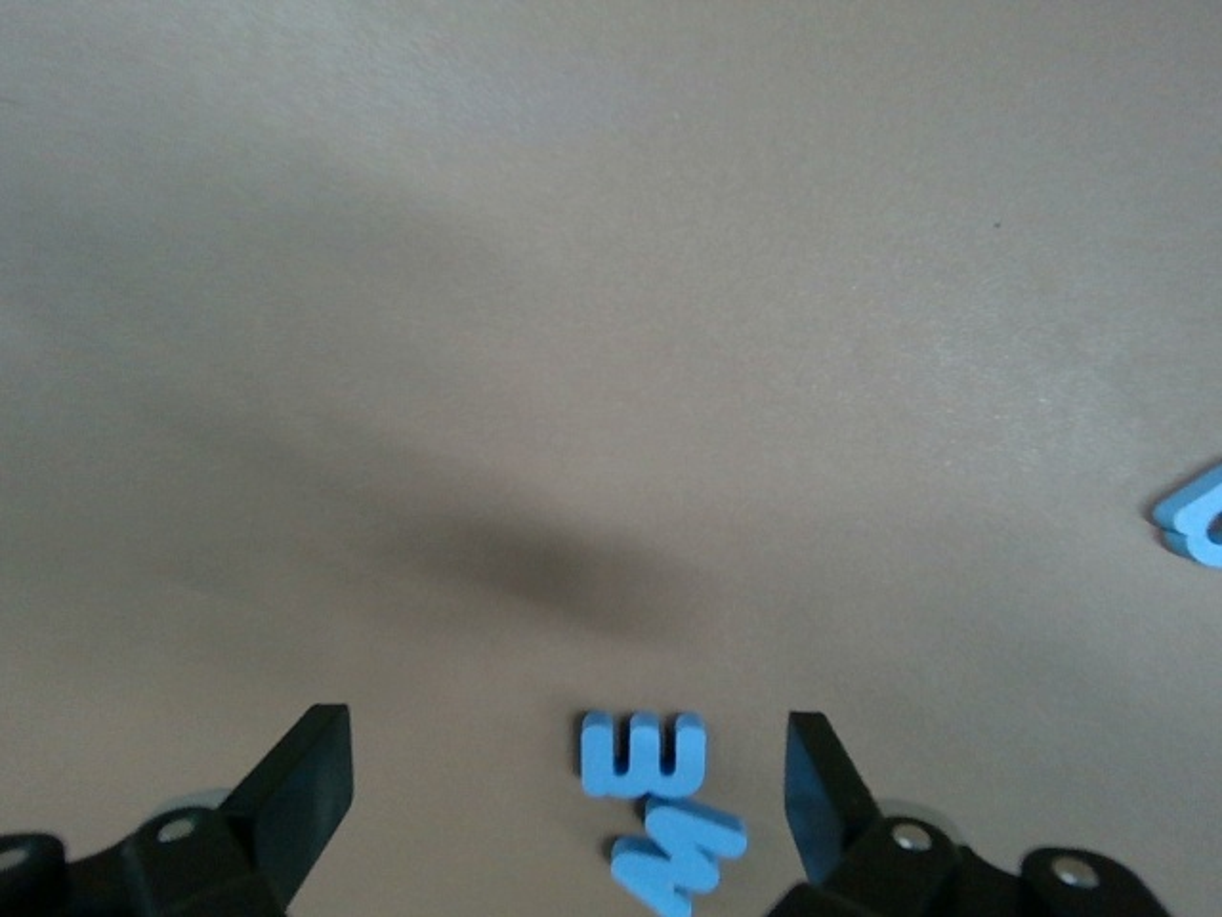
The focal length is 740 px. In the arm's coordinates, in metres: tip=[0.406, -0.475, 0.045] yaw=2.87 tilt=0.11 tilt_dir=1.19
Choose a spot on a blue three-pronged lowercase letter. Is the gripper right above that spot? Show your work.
Blue three-pronged lowercase letter: pixel (642, 753)
Spot straight below the gripper: (583, 639)
Error right in the picture ≈ 0.017 m
Error up in the picture ≈ -0.034 m
Picture right, in the arm's axes = (cos(yaw), sin(yaw)) = (cos(2.87), sin(2.87)) = (-0.963, 0.268)
Picture up, in the arm's axes = (-sin(yaw), cos(yaw)) = (-0.268, -0.963)
Move = error right * picture right + error up * picture up = 0.017 * (-0.963, 0.268) + (-0.034) * (-0.268, -0.963) = (-0.007, 0.037) m
New position = tip + move = (0.406, -0.475) + (-0.007, 0.037) = (0.399, -0.438) m
Distance to move = sqrt((-0.007)^2 + 0.037^2) = 0.038 m
Lined up (within 0.02 m)? 0.038 >= 0.02, so no
